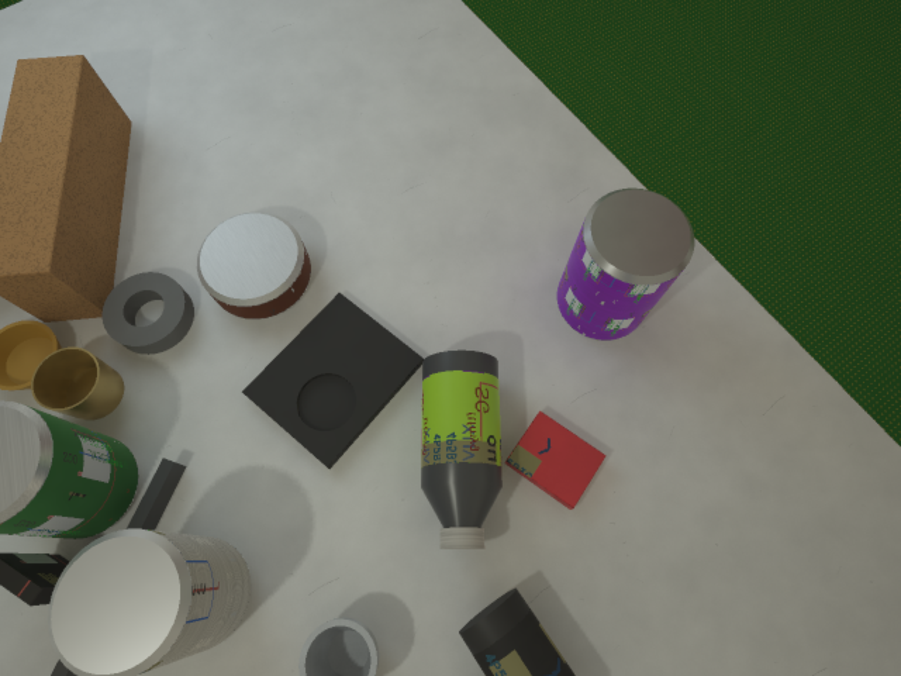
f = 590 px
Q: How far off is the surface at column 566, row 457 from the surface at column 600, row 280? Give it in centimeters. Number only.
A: 13.2
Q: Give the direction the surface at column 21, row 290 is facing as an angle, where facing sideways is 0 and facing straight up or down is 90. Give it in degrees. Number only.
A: 0
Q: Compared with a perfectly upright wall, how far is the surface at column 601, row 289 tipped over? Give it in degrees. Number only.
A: 0
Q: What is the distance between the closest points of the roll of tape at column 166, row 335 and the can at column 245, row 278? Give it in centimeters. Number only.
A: 1.8
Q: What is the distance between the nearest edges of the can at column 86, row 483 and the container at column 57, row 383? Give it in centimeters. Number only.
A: 1.1
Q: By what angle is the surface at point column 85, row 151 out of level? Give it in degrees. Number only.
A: 90
